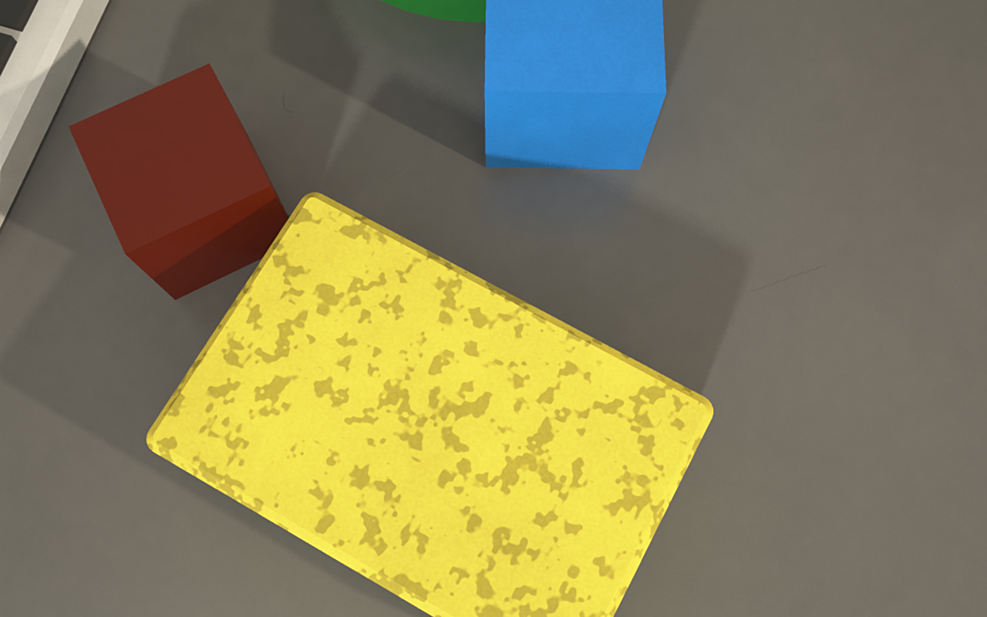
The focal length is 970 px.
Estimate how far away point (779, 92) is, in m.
0.25
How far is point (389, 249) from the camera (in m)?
0.21
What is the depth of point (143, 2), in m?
0.26
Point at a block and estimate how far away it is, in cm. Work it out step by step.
Position in the image: (572, 82)
Edge pixels: (485, 84), (665, 84)
Span in pixels = 665 - 485 = 180 px
Actual span: about 3.9 cm
Distance = focal length * actual span / span in pixels = 970 * 3.9 / 180 = 21.0 cm
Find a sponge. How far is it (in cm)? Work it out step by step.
Position in the image: (431, 426)
Edge pixels: (220, 322), (647, 548)
Span in pixels = sqrt((647 - 220)^2 + (548 - 322)^2) = 483 px
Actual span: about 9.9 cm
Distance = focal length * actual span / span in pixels = 970 * 9.9 / 483 = 19.9 cm
